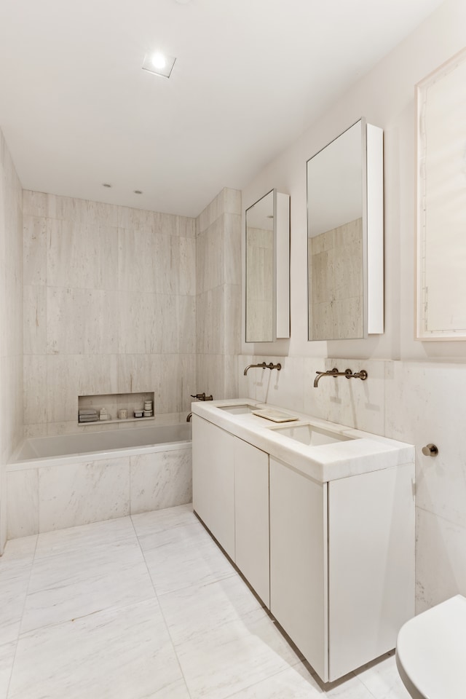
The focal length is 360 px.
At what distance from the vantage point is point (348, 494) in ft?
4.14

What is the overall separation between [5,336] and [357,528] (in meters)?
2.30

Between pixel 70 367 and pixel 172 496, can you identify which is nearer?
pixel 172 496

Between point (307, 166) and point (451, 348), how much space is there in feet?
4.32

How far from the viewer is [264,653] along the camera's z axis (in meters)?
1.40

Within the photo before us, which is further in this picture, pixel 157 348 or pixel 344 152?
pixel 157 348

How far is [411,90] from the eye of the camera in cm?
152

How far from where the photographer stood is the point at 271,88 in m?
1.85

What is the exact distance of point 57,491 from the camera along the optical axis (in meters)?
2.39

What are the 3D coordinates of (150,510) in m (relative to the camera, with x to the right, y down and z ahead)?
(-0.61, 1.18, 2.64)

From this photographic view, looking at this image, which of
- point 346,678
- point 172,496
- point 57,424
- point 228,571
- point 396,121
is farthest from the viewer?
point 57,424

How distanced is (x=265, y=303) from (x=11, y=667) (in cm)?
219

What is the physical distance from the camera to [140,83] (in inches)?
71.1

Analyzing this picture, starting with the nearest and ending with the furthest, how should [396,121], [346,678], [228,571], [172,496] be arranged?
1. [346,678]
2. [396,121]
3. [228,571]
4. [172,496]

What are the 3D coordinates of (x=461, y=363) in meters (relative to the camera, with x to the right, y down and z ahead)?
(0.82, 0.05, 1.30)

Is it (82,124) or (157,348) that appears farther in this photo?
(157,348)

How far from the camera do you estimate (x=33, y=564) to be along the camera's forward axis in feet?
6.60

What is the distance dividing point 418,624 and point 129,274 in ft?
10.9

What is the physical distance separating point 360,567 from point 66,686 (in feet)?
3.68

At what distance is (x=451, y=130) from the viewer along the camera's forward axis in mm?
1321

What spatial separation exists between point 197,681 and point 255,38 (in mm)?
2554

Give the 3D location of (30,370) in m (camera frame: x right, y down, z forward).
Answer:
(-1.78, 0.18, 3.15)

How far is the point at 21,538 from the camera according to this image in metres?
2.29
